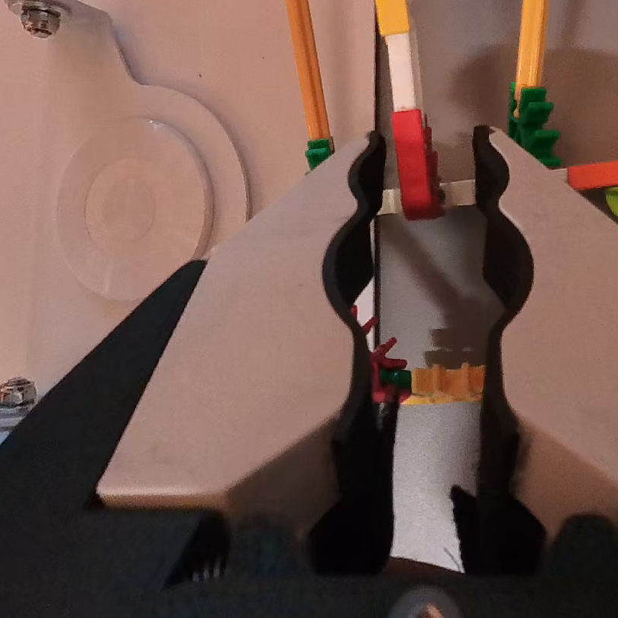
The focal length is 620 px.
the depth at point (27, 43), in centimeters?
Point (27, 43) sits about 24.3 cm away.
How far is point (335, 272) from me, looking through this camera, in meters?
About 0.096 m from the camera.
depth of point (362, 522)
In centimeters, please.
Looks like 20.3 cm.
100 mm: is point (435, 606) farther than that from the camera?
No.
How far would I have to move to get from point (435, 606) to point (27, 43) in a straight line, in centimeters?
Estimated: 25.4 cm.
